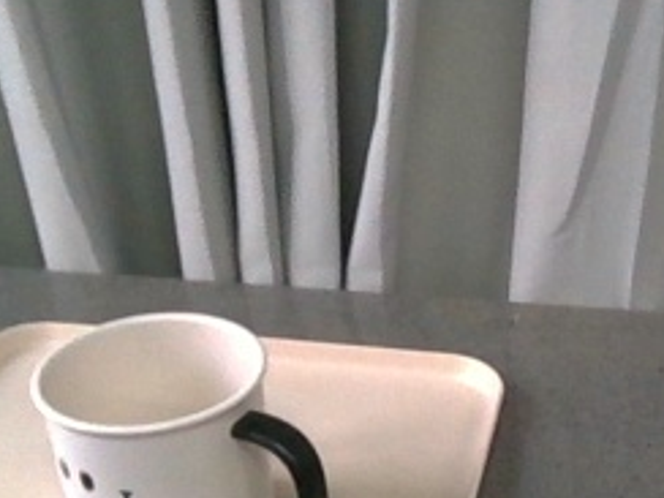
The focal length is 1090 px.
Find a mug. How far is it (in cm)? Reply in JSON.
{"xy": [148, 401], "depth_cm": 50.1}
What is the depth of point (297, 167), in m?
0.669
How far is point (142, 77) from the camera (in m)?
0.676
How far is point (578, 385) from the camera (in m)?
0.608
